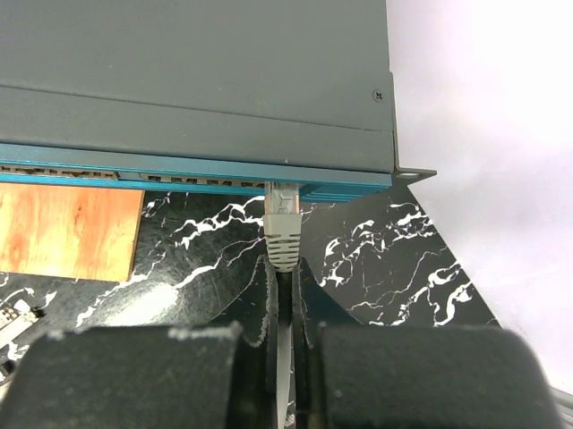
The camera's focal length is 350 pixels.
In terms of distance from the camera, does the spot at (x=160, y=293) exceed the spot at (x=353, y=20)? Write 1 for yes and 0 for no.
1

Please report the distance between the lens and the spot at (x=114, y=91). (Unit: cm) Round it. Digits only.
10

Seen from the camera, which is farther off, the spot at (x=415, y=45) or the spot at (x=149, y=18)?
spot at (x=415, y=45)

the depth at the spot at (x=224, y=71), in cm? Round it. Digits only.
11

What distance separates the spot at (x=217, y=52) from the camera, in cm? Round it. Digits only.
11

